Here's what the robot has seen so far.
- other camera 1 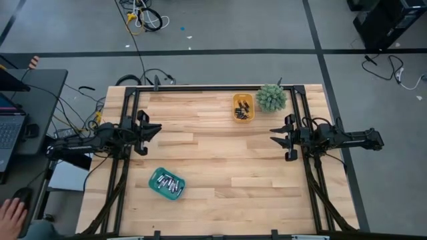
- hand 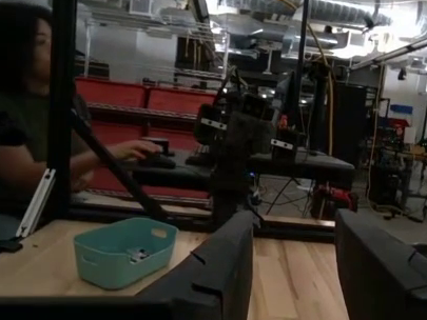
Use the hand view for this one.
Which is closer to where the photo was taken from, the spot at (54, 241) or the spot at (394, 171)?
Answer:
the spot at (54, 241)
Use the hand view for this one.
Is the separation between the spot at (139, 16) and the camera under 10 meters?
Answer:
yes
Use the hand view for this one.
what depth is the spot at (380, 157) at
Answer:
~4.41 meters
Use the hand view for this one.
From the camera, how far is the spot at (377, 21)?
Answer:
~3.89 meters
